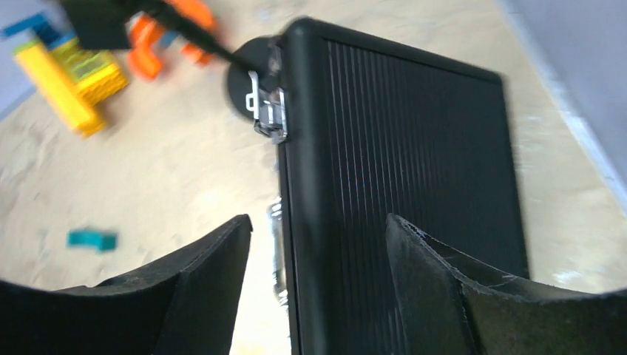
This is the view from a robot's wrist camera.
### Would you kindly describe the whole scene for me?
A large black object with fine parallel ridges and a rounded edge fills much of the view, with shiny metal fittings along its left side and a dark bar reaching in from the upper left. Two dark gripper fingers come up from the bottom of the photo. Behind them is a pale, shiny surface with blurry yellow, blue, orange and teal items on the left.

### Based on this photo, what's the distance between the point at (x=146, y=184) and the point at (x=399, y=134) in centimetres? Use a full sentence.
Going straight from the point at (x=146, y=184) to the point at (x=399, y=134) covers 41.6 cm.

### Guess how far the point at (x=208, y=140) is from the lens. I need it in centimetres. Use a full sentence.
The point at (x=208, y=140) has a depth from the camera of 43.9 cm.

### How far away does the point at (x=399, y=134) sit from the point where this was shot in centimetres? Use a full sentence.
Along the camera's viewing axis, the point at (x=399, y=134) is 19.5 cm out.

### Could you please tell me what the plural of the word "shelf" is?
The plural of "shelf" is "shelves".

### i need the depth for the point at (x=310, y=325)
I need it in centimetres. Use a full sentence.
The image puts the point at (x=310, y=325) at a depth of 15.0 cm.

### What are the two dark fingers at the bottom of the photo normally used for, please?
They are normally used for gripping and holding objects.

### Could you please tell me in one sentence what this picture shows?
A wrist or gripper camera looks down past two dark gripper fingers at a black, ribbed, panel-like object with metal fittings, with some colourful items on a pale surface behind it.

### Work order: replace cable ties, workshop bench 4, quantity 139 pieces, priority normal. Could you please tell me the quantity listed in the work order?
139 pieces

